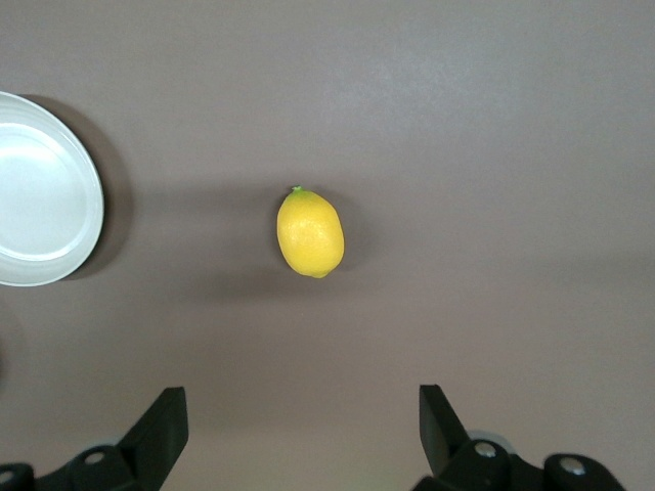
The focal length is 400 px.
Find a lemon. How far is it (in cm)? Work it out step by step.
Pixel: (310, 234)
Edges: (310, 191), (310, 275)
Size in the image = 275 − 191 = 84 px
Physical size ≈ 8.0 cm
Depth = focal length × physical size ÷ size in the image = 400 × 8.0 ÷ 84 = 38.1 cm
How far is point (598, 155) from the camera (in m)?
0.393
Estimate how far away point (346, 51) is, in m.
0.374
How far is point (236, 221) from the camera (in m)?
0.423
